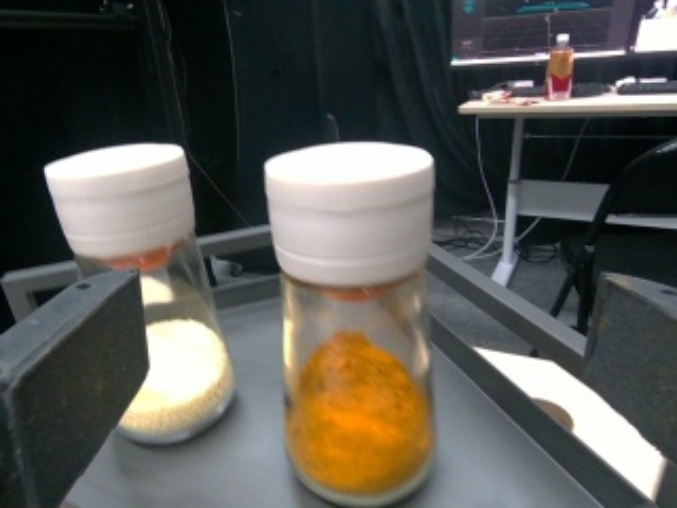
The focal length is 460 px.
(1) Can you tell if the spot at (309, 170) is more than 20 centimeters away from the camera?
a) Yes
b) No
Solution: b)
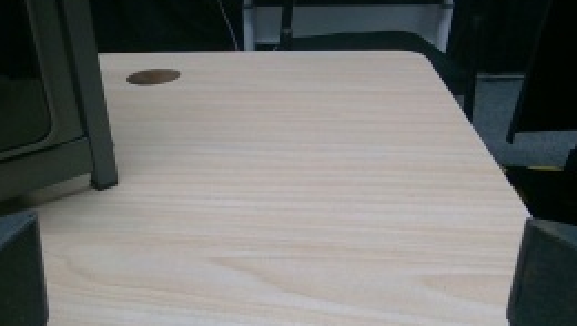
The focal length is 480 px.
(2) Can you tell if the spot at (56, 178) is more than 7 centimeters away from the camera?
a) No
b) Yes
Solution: b)
